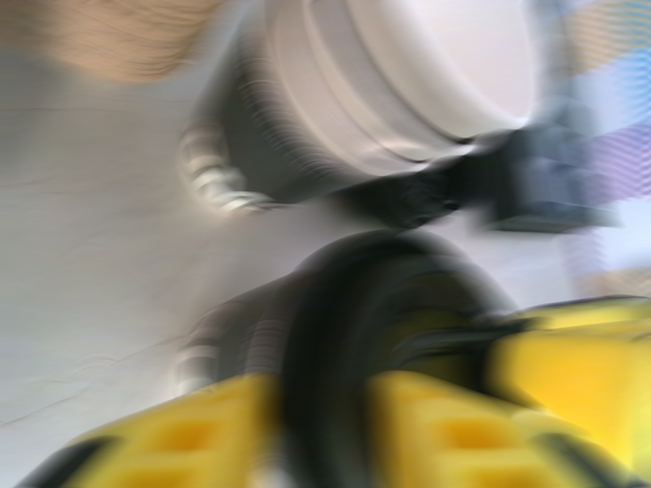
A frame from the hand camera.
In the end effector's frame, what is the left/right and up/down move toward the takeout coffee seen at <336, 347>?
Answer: Translate 0.3 centimeters to the right and 0.9 centimeters up.
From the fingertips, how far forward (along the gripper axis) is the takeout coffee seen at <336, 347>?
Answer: Looks like 0.7 centimeters.
